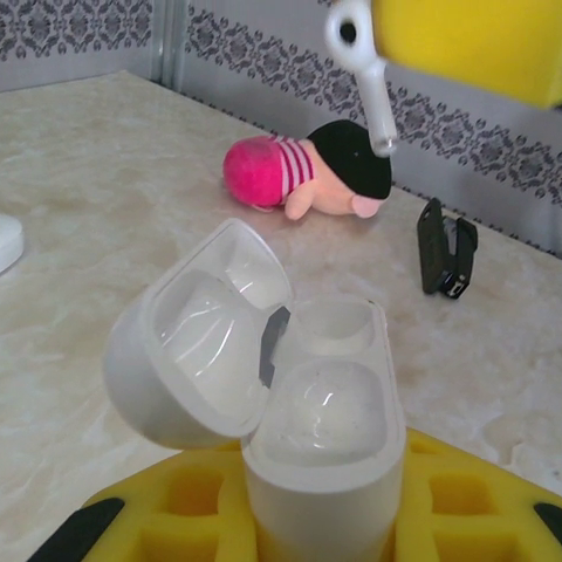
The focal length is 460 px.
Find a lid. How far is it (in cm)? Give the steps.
Pixel: (189, 371)
Opposite edges: (154, 284), (262, 409)
Span in pixels = sqrt((262 - 154)**2 + (409 - 284)**2) = 165 px
True span ~ 2.3 cm
Depth = focal length * true span / span in pixels = 460 * 2.3 / 165 = 6.4 cm
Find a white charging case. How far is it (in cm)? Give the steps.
Pixel: (218, 360)
Opposite edges: (165, 274), (397, 510)
Span in pixels = sqrt((397 - 165)**2 + (510 - 274)**2) = 331 px
True span ~ 4.4 cm
Depth = focal length * true span / span in pixels = 460 * 4.4 / 331 = 6.1 cm
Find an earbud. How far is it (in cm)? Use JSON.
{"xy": [350, 43], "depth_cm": 8.6}
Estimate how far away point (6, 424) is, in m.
0.244
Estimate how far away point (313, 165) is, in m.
0.475
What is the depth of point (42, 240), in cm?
36.2
